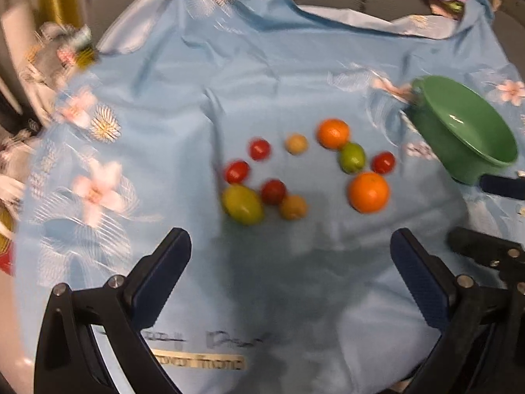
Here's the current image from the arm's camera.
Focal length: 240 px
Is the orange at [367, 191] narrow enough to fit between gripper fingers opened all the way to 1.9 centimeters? no
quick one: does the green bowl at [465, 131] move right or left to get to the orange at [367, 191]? left
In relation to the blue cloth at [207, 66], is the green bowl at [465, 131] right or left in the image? right
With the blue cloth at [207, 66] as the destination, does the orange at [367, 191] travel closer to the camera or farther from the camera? farther
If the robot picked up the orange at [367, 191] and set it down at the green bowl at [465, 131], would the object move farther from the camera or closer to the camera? farther
